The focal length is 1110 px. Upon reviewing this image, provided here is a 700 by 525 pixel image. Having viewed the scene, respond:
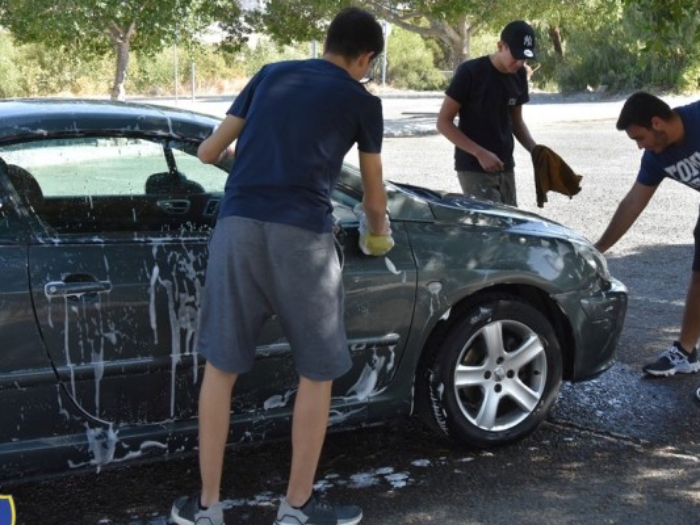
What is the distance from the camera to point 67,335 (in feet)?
12.3

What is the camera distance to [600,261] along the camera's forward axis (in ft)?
16.2

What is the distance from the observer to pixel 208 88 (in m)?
41.9

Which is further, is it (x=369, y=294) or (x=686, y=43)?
(x=686, y=43)

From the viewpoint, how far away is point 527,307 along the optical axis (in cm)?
457

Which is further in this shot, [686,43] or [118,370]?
[686,43]

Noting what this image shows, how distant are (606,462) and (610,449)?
0.17 meters

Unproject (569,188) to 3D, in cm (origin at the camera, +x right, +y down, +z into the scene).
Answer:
(119, -40, 597)

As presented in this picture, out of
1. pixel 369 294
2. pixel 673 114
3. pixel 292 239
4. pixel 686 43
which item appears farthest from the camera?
pixel 686 43

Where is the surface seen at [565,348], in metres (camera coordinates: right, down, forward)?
(0.95, 0.38, 4.83)

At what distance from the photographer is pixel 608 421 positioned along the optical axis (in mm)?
5070

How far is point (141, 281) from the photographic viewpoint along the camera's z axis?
384cm

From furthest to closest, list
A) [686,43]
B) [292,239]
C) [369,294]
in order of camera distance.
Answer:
[686,43], [369,294], [292,239]

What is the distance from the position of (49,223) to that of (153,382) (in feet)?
2.14

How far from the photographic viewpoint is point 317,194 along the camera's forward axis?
355cm

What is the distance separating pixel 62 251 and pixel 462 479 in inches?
69.6

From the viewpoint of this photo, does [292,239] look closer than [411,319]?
Yes

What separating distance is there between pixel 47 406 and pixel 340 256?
1.14m

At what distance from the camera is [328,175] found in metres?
3.59

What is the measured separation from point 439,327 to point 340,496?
31.0 inches

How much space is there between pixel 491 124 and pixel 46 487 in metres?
3.16

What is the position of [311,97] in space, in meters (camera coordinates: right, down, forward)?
(-0.12, -0.52, 3.49)

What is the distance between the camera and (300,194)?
351cm
